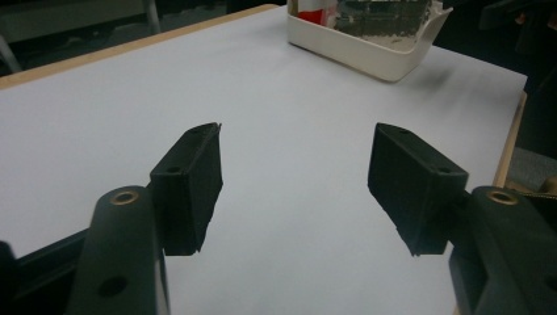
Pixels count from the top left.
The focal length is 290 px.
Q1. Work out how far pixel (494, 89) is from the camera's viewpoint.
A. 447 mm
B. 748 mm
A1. A.

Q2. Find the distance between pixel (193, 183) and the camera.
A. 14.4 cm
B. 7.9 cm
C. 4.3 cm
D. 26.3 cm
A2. B.

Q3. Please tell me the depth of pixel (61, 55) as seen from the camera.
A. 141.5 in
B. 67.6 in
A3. B.

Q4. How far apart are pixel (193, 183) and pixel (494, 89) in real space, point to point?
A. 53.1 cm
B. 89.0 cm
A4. A.

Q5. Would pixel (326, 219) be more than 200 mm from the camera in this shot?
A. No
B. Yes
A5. B.

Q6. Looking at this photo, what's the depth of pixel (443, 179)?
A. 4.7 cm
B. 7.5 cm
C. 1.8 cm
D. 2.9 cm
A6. B.

